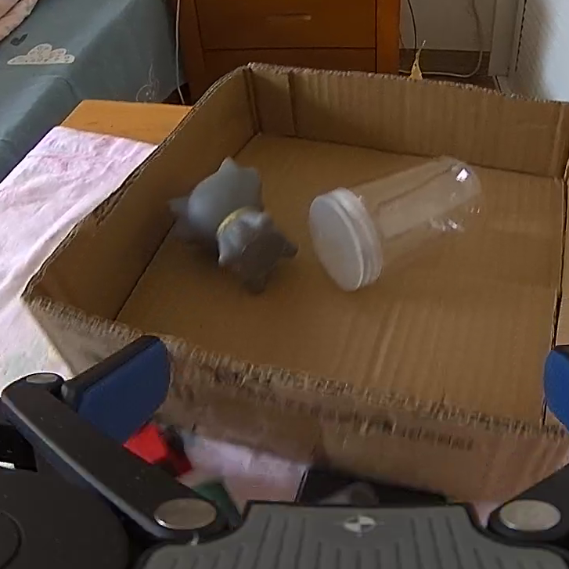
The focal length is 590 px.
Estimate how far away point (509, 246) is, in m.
0.35
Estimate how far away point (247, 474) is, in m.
0.26
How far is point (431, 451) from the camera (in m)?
0.21
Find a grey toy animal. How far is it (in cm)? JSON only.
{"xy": [224, 219], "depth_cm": 31.4}
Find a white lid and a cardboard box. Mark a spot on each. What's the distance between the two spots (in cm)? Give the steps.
White lid: at (346, 236), depth: about 29.3 cm
Cardboard box: at (411, 378), depth: about 27.9 cm
Offset across the image: about 7.6 cm
Depth offset = 29.3 - 27.9 = 1.4 cm
Straight-line distance = sqrt(offset across the image^2 + depth offset^2) = sqrt(7.6^2 + 1.4^2) = 7.7 cm
